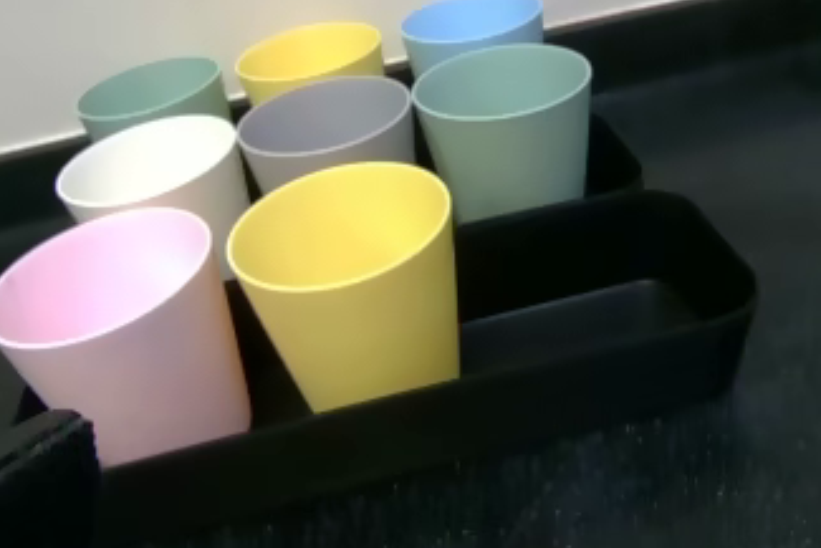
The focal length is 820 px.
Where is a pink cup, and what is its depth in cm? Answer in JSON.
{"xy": [94, 344], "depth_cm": 24.1}
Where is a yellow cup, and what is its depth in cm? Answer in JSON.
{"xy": [342, 258], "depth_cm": 30.3}
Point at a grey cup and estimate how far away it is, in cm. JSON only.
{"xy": [337, 122], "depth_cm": 38.1}
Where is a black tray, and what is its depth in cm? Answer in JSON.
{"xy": [605, 284], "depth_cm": 35.0}
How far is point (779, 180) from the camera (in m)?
0.405
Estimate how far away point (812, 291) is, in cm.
33.5
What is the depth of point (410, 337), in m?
0.259
